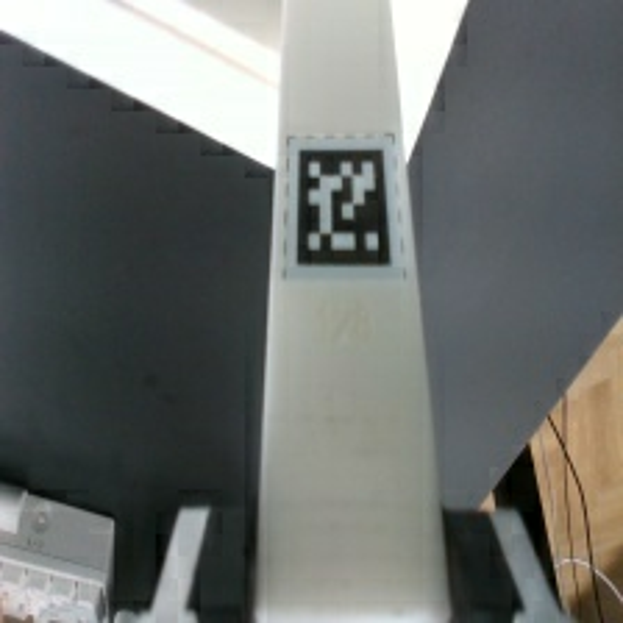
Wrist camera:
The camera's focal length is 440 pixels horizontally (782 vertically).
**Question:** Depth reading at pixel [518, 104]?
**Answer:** 20.2 cm

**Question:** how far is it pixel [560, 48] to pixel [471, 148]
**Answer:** 4.3 cm

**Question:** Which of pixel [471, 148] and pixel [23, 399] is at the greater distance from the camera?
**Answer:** pixel [23, 399]

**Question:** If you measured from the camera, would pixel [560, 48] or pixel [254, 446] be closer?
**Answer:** pixel [560, 48]

